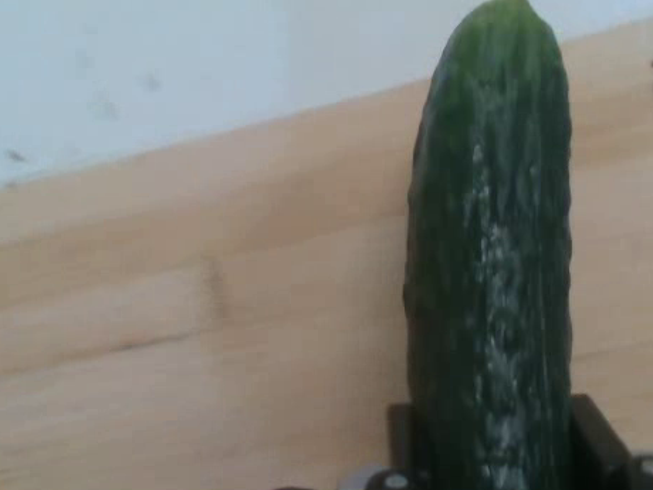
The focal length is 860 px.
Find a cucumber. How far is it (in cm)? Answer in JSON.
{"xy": [486, 291], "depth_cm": 17.1}
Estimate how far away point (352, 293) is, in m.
0.273
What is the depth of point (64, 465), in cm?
27.7
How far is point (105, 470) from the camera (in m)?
0.274
